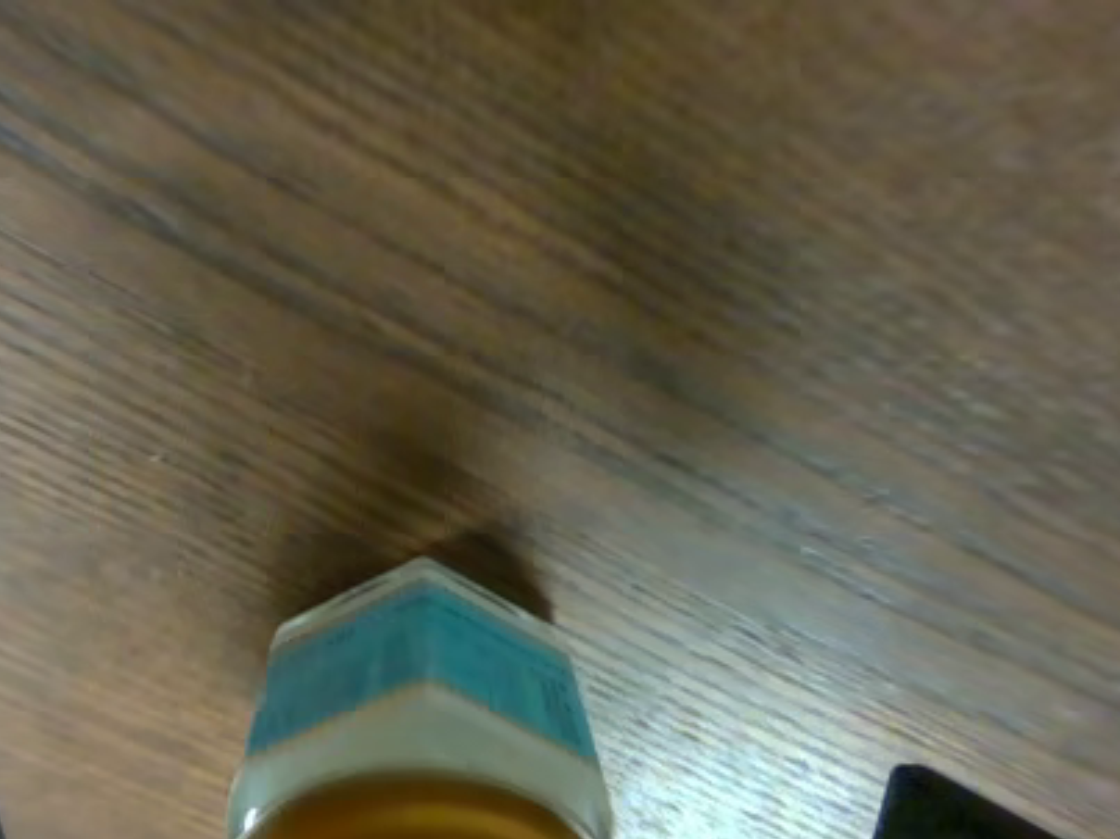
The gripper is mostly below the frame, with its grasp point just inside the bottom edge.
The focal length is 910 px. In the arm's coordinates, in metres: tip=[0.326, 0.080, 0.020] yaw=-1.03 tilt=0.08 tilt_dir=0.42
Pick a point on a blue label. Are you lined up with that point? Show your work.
Blue label: at (423, 637)
Where the gripper would land: (439, 822)
Offset right in the image: about -0.002 m
Offset up in the image: about 0.016 m
Image right, in the arm's axes = (cos(yaw), sin(yaw)) = (cos(-1.03), sin(-1.03)) = (0.515, -0.857)
Image up, in the arm's axes = (-sin(yaw), cos(yaw)) = (0.857, 0.515)
Move = offset right * image right + offset up * image up = -0.002 * (0.515, -0.857) + 0.016 * (0.857, 0.515) = (0.013, 0.010) m
Goal = tip + move = (0.326, 0.080) + (0.013, 0.010) = (0.339, 0.090) m
Length of the move = sqrt(0.013^2 + 0.010^2) = 0.016 m
Lined up (within 0.02 m)? 0.016 < 0.02, so yes
